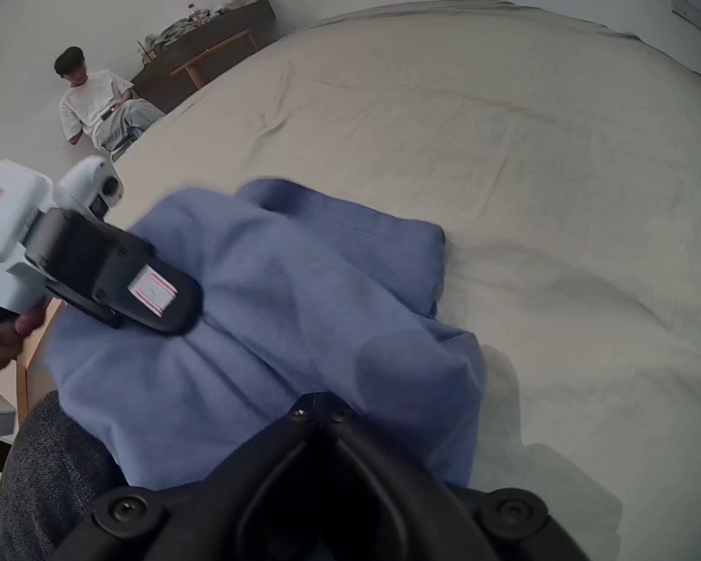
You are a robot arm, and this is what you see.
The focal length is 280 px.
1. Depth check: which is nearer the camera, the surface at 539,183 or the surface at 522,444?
The surface at 522,444
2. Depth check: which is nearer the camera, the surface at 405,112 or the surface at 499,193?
The surface at 499,193
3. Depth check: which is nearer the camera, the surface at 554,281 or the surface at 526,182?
The surface at 554,281
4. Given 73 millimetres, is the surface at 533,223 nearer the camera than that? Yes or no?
No
